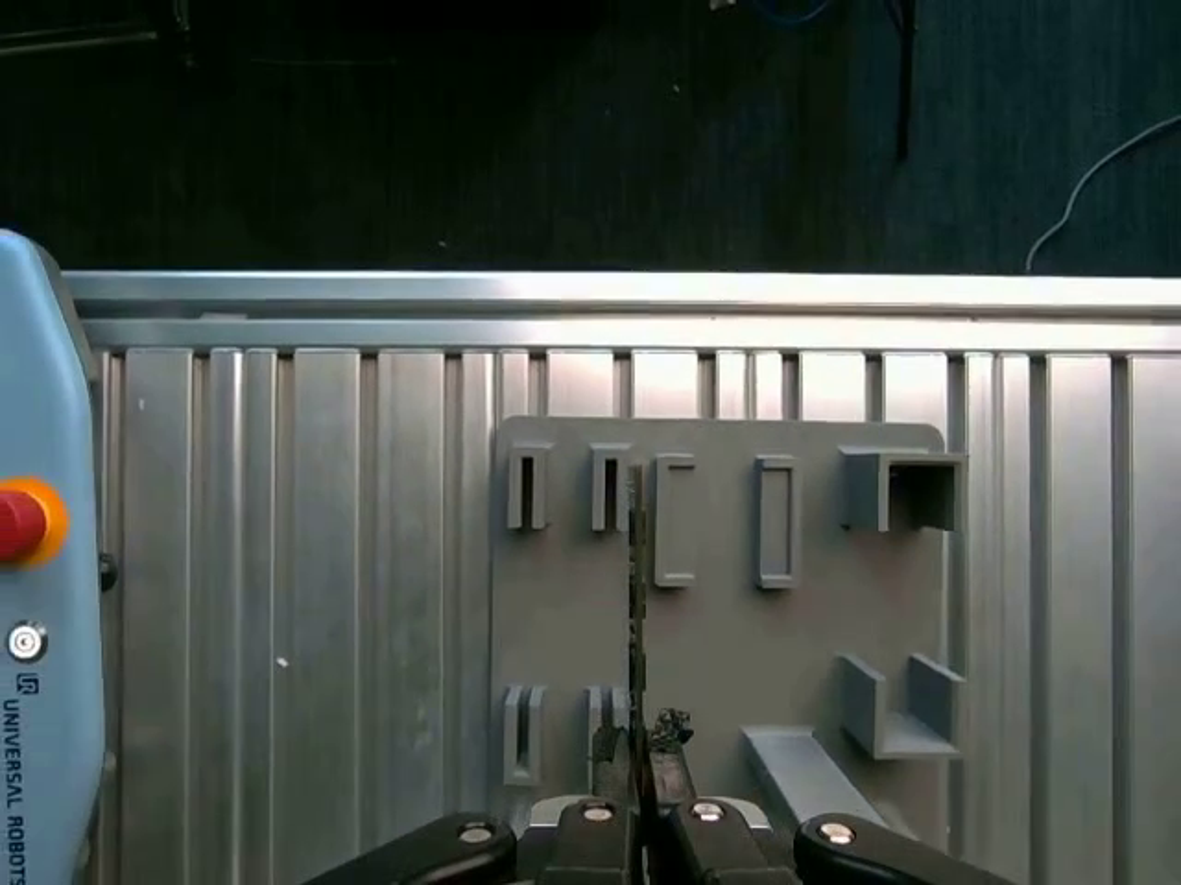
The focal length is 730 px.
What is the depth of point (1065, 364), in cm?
34.3
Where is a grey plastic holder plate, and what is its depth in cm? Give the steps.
Position in the image: (772, 594)
Endpoints: (493, 625), (939, 633)
Size in pixels = sqrt((939 - 493)^2 + (633 - 625)^2) = 446 px
Actual size ≈ 20.4 cm
Depth = focal length * actual size / size in pixels = 730 * 20.4 / 446 = 33.4 cm
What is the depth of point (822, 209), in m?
1.118
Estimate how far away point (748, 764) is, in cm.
33.3
